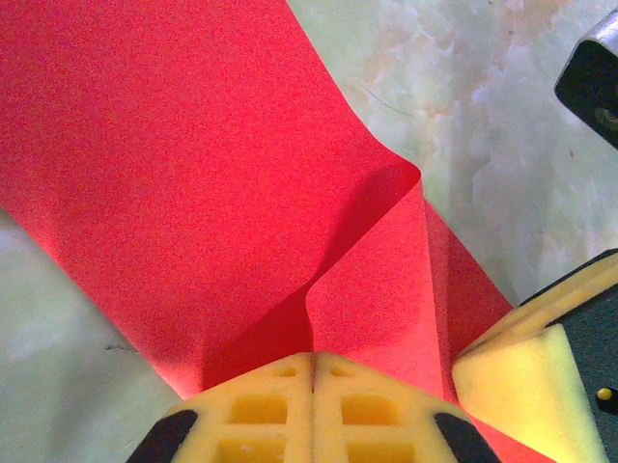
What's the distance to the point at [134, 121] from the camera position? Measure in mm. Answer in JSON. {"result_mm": 95}
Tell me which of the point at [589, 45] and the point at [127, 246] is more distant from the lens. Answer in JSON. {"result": "point at [589, 45]"}
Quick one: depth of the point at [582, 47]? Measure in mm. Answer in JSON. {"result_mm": 110}
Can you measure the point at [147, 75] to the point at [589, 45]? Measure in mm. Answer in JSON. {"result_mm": 124}
